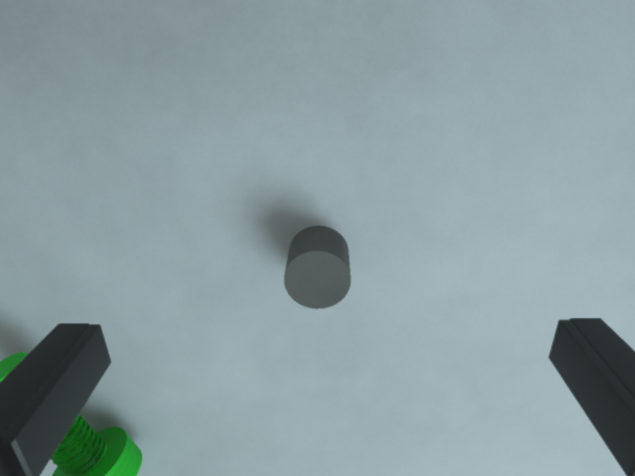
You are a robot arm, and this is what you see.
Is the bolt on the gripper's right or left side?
Left.
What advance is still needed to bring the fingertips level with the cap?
Approx. 5.9 cm.
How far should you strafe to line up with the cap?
Left 0.4 cm.
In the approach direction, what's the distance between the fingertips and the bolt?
Approx. 5.7 cm.
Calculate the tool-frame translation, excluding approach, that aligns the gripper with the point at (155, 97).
Left 5.9 cm; up 4.0 cm.
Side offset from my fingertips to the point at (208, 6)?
Left 3.8 cm.
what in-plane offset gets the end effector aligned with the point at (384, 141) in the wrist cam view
Right 2.0 cm; up 2.5 cm.
